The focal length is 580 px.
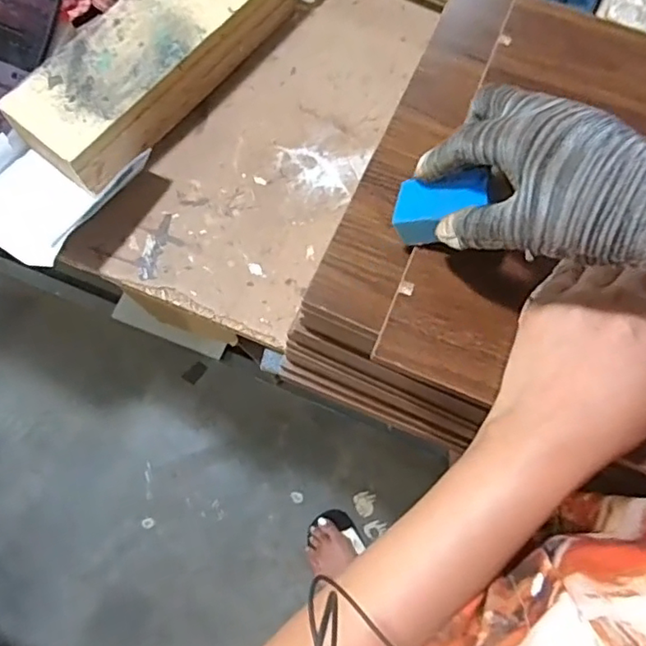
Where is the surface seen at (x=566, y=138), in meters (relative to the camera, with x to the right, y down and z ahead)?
(0.116, -0.088, 0.278)

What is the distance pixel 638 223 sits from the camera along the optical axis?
0.869 feet

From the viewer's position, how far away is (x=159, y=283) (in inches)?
22.83

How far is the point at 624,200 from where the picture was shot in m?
0.266

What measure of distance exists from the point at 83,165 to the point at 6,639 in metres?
1.212

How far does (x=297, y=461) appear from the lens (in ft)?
4.591

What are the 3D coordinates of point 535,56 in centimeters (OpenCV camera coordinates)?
(16.1, -20.4, 44.1)

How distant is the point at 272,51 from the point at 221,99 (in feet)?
0.301

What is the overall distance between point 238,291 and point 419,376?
0.276 meters

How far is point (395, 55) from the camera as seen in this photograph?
68.8cm

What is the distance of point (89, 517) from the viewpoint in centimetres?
136.6

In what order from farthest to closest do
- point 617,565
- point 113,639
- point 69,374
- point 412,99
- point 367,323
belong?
point 69,374 → point 113,639 → point 412,99 → point 367,323 → point 617,565

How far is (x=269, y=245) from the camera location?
23.81 inches

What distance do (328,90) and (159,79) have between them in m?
0.200

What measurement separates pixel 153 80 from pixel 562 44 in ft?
1.244

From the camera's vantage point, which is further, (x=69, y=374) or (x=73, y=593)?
(x=69, y=374)

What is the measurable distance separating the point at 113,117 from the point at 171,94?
7.5 centimetres

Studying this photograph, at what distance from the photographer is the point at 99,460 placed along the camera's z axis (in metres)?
1.395

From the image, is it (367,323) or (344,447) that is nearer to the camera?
(367,323)

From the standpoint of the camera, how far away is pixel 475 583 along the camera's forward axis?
11.57 inches

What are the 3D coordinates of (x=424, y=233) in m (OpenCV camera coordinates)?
(0.063, -0.057, 0.365)

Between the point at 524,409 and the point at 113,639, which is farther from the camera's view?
the point at 113,639

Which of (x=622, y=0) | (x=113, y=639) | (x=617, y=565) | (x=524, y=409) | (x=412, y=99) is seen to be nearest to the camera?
(x=617, y=565)
